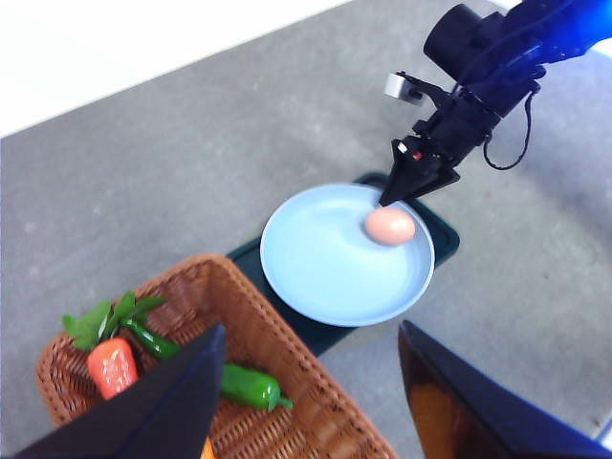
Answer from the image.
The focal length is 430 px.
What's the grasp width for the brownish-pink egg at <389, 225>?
6.3 cm.
